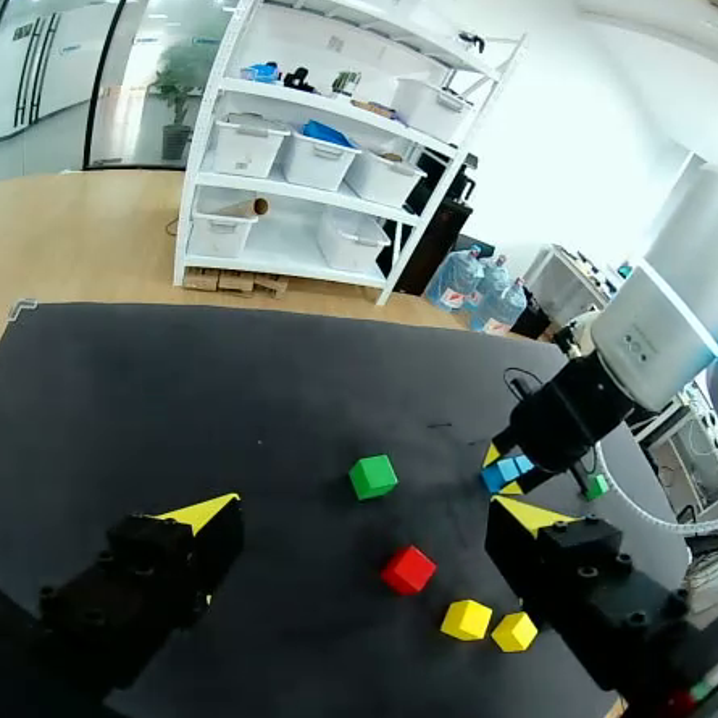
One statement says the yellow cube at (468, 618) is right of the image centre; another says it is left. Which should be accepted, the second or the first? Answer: the first
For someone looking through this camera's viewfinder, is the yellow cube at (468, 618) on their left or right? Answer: right
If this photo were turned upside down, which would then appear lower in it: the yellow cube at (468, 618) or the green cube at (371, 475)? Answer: the green cube
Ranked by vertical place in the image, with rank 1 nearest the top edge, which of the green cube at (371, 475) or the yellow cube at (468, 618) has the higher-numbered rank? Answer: the yellow cube
